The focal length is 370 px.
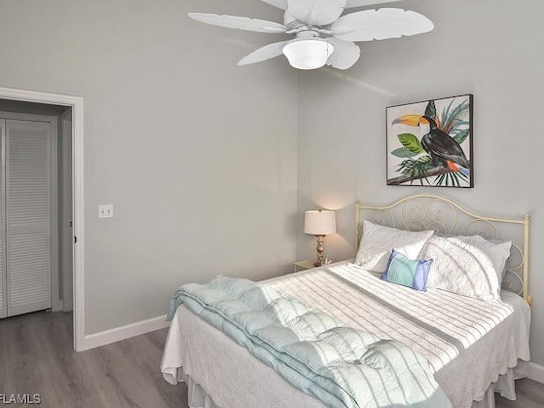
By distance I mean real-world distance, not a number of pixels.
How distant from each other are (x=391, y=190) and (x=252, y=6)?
247 centimetres

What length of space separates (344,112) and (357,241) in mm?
1376

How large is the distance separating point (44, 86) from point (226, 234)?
2.04 meters

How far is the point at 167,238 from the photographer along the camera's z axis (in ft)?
11.7

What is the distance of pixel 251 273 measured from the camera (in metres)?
4.20

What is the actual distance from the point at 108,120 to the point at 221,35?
146 cm

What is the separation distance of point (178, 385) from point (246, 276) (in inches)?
65.7

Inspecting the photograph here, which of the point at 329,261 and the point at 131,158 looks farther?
the point at 329,261

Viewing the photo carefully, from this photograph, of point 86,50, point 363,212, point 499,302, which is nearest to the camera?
point 499,302

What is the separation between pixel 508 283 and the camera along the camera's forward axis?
2.72m

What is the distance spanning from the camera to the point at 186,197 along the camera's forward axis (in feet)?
11.9

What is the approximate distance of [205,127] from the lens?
374cm

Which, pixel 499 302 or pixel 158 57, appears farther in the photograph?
pixel 158 57

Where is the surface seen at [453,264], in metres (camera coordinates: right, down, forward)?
(1.33, 0.44, 2.67)

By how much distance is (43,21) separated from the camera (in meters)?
2.83

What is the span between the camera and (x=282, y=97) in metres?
4.36

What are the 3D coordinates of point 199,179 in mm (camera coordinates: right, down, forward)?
(-723, -242, 3718)

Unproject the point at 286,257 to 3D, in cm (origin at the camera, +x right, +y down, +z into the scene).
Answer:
(18, 66, 455)

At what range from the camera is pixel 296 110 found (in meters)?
4.50

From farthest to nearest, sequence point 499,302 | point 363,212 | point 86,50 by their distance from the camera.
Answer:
point 363,212
point 86,50
point 499,302

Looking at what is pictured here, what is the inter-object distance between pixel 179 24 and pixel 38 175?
2.09m

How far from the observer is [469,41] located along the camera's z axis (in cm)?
288

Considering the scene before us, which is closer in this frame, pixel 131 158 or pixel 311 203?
pixel 131 158
